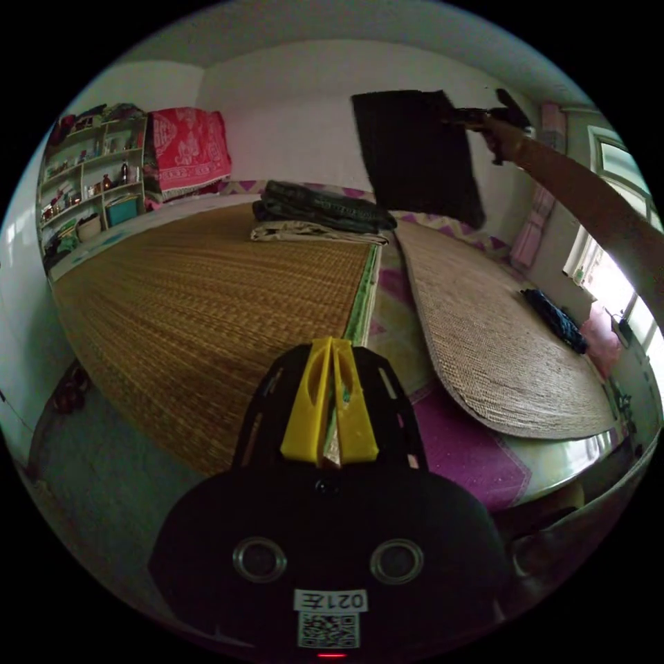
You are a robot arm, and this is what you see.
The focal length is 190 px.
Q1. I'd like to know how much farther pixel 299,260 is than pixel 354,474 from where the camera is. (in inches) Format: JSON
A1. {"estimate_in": 12.9}

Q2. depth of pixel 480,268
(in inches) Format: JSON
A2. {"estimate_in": 30.3}

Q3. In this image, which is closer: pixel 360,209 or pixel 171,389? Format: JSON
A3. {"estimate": "pixel 171,389"}

